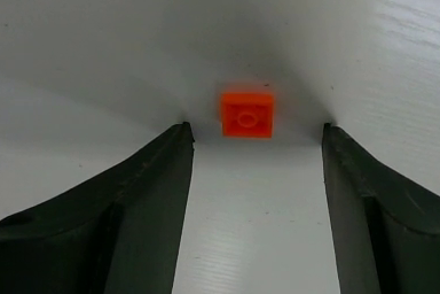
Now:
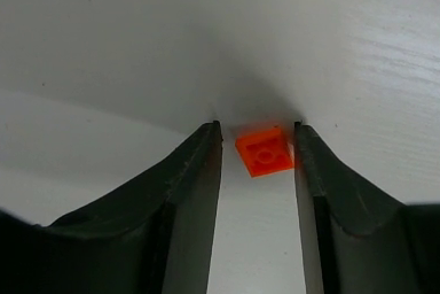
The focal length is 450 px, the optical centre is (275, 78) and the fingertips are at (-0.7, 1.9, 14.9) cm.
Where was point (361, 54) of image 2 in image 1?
[368, 12]
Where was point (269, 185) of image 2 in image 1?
[245, 147]
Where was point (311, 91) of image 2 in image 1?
[309, 50]
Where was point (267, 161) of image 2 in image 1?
[247, 124]
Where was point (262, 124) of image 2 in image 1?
[250, 83]
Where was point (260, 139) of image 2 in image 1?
[245, 100]
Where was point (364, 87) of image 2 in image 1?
[367, 49]
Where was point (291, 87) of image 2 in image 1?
[288, 46]
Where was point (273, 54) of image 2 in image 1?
[271, 8]
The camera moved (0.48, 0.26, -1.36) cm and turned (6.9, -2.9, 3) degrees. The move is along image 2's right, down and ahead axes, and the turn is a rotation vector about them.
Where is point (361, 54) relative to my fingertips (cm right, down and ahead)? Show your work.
In image 1: (368, 12)
Lens distortion: small
Corrected for the turn = (368, 12) rotated by (-6.9, 2.9, -3) degrees = (389, 61)
Disparity in x = 389 - 361 = 28 px
Pixels from centre = 389 - 275 = 114 px
Depth = (focal length * move right - pixels from centre * move ahead) / disparity = (450 * 0.48 - 114 * (-1.36)) / 28 = (216 - (-155.04)) / 28 = 371.04 / 28 = 13.3 cm
Right of the camera = (x - centre x) * depth / focal length = (361 - 275) * 13.3 / 450 = 2.5 cm
Down from the camera = (y - centre y) * depth / focal length = (54 - 78) * 13.3 / 450 = -0.7 cm
From the fingertips = (right, down, depth) - fingertips = (2.5, -0.7, 13.3) - (-0.7, 1.9, 14.9) = (3.2, -2.6, -1.6) cm
Is that point where the fingertips would close? no
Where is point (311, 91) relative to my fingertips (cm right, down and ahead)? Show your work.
In image 1: (309, 50)
Lens distortion: small
Corrected for the turn = (309, 50) rotated by (-6.9, 2.9, -3) degrees = (332, 102)
Disparity in x = 332 - 311 = 21 px
Pixels from centre = 332 - 275 = 57 px
Depth = (focal length * move right - pixels from centre * move ahead) / disparity = (450 * 0.48 - 57 * (-1.36)) / 21 = (216 - (-77.52)) / 21 = 293.52 / 21 = 14.0 cm
Right of the camera = (x - centre x) * depth / focal length = (311 - 275) * 14.0 / 450 = 1.1 cm
Down from the camera = (y - centre y) * depth / focal length = (91 - 78) * 14.0 / 450 = 0.4 cm
From the fingertips = (right, down, depth) - fingertips = (1.1, 0.4, 14.0) - (-0.7, 1.9, 14.9) = (1.8, -1.5, -0.9) cm
Is that point where the fingertips would close? maybe
